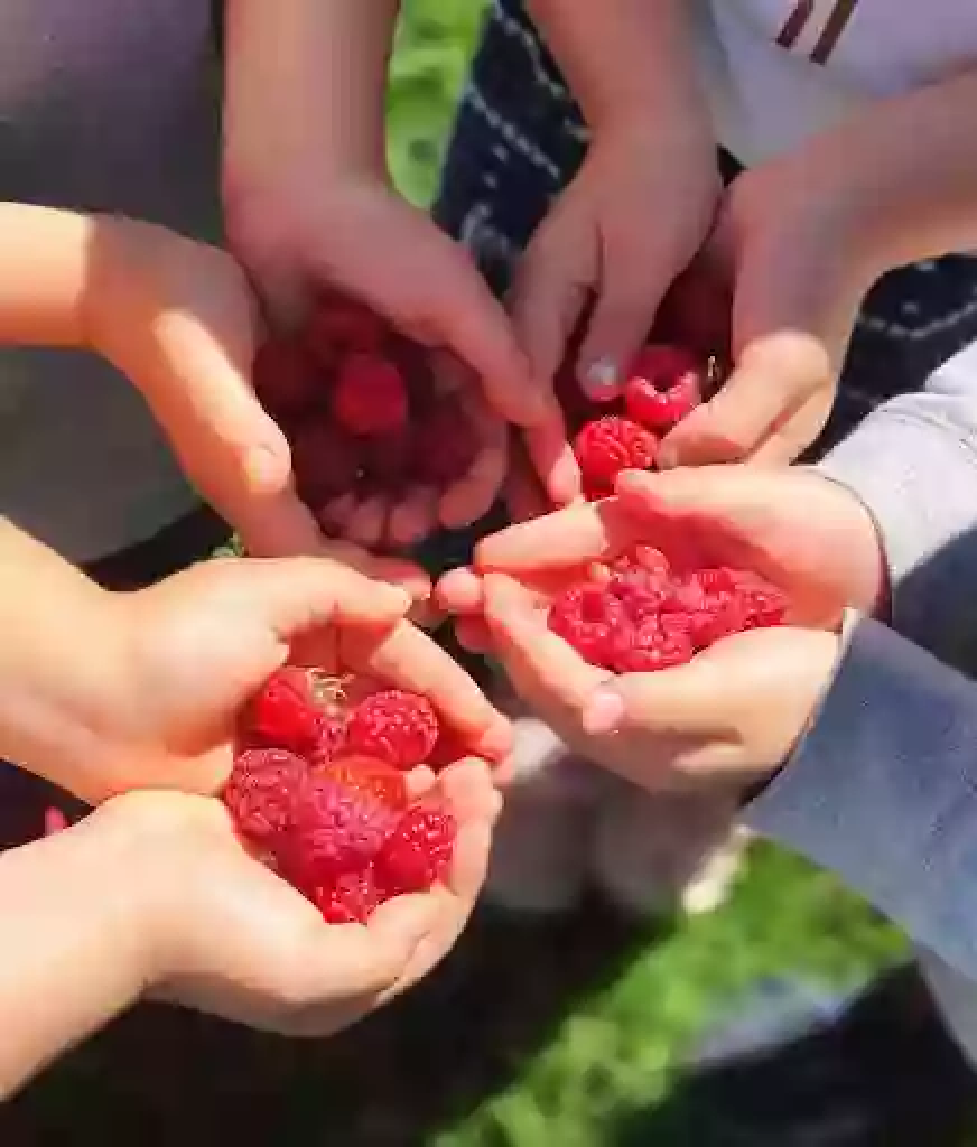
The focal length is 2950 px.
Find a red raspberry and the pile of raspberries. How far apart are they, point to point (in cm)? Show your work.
Red raspberry: at (332, 834), depth ≈ 65.1 cm
Pile of raspberries: at (339, 791), depth ≈ 65.7 cm
Offset in the image plane ≈ 0.9 cm
Depth offset = 65.7 − 65.1 = 0.6 cm
Total distance = √(offset in the image plane² + depth offset²) = √(0.9² + 0.6²) = 1.1 cm
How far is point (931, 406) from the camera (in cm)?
72.7
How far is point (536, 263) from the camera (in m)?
0.72
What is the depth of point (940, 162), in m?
0.72
